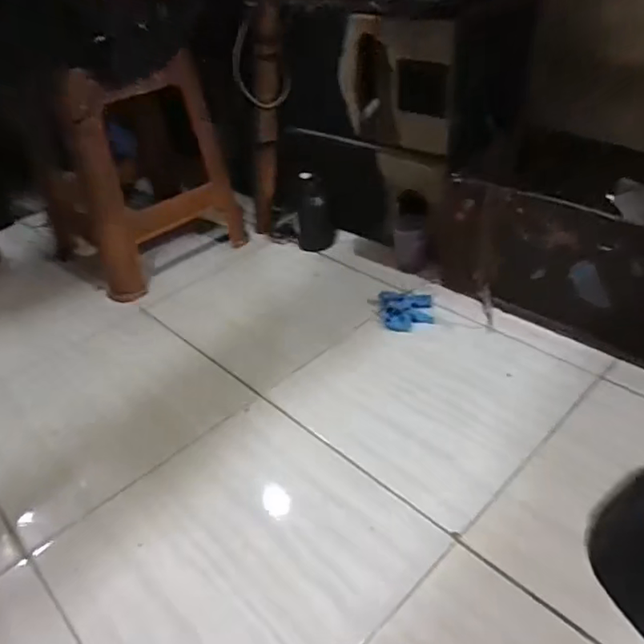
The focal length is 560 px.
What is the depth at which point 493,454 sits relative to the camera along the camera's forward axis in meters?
0.823

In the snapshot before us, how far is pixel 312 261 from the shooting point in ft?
4.339

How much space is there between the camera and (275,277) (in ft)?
4.227

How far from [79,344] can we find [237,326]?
1.001ft

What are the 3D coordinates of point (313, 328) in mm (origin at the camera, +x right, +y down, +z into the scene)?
(-17, 12, 1101)

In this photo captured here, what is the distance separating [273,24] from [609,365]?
96.6 centimetres

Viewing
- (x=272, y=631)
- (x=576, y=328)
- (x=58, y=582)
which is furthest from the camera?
(x=576, y=328)

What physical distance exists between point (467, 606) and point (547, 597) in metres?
0.096

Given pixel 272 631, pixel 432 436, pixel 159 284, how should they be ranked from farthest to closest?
pixel 159 284, pixel 432 436, pixel 272 631

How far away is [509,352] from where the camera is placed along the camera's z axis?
38.56 inches

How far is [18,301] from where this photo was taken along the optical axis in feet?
4.006

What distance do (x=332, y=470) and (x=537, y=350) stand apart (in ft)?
1.423

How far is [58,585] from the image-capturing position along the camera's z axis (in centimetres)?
71.3

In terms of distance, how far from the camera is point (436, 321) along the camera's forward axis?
1.073 meters

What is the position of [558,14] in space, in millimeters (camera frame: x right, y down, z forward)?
(462, -601, 1095)

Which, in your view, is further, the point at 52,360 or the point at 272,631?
the point at 52,360

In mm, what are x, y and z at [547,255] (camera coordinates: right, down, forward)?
(397, -116, 988)

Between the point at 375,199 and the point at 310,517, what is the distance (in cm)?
77.8

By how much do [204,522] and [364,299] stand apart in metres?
0.576

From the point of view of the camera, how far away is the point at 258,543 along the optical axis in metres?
0.729

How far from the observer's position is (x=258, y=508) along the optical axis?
0.763 meters

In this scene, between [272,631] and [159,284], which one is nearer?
[272,631]

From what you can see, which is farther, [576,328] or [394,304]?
[394,304]
